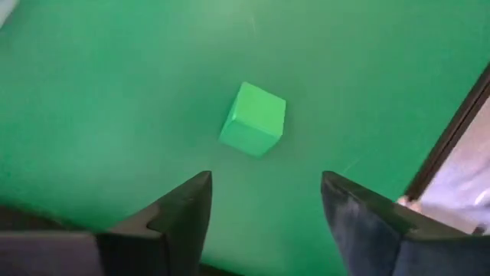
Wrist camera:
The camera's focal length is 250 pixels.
1. Along the direction of approach, how far does the small green cube-shaped block lie ahead of the tips (cm)? Digits only.
5.0
2. Lateral shift needed to align the end effector with the small green cube-shaped block (cm)? Digits only. Count right as positive.
-0.6
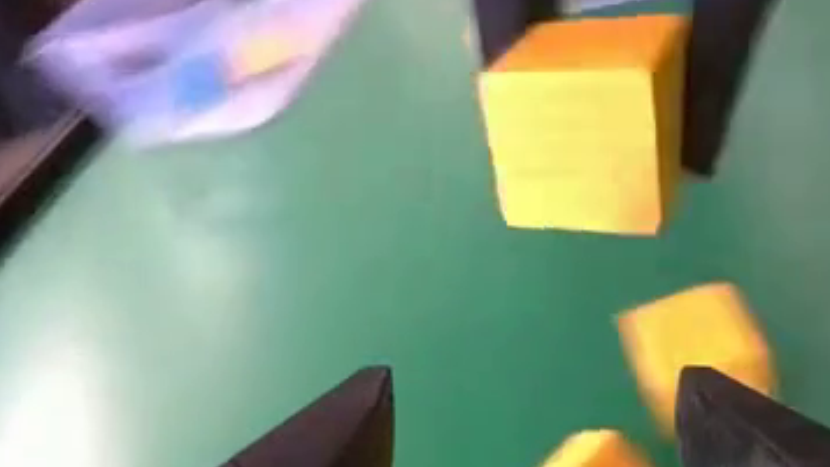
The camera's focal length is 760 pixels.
3. Along the direction of approach, how far does the yellow cube located at (580, 89) lie ahead of the tips (cm)? Digits only.
4.1
4. Lateral shift needed to align the end effector with the yellow cube located at (580, 89) (cm)? Digits only. Positive means right.
0.8
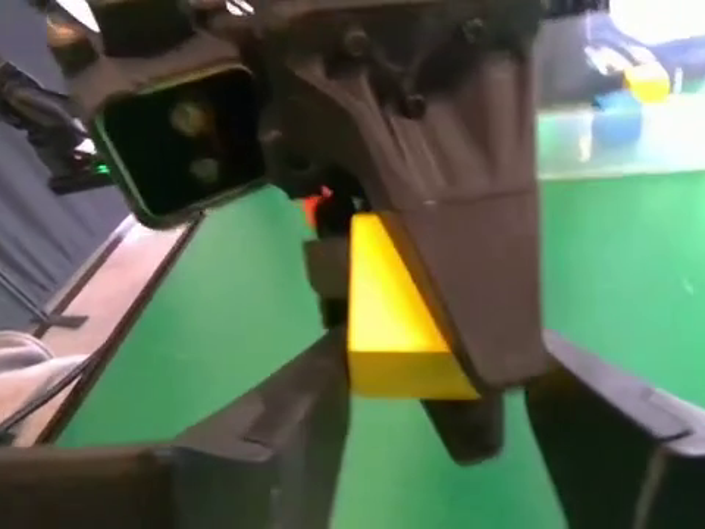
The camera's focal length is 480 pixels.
5. Lateral shift needed to align the end effector with the yellow block located at (403, 360) (cm)? Digits only. Count right as positive.
-0.9
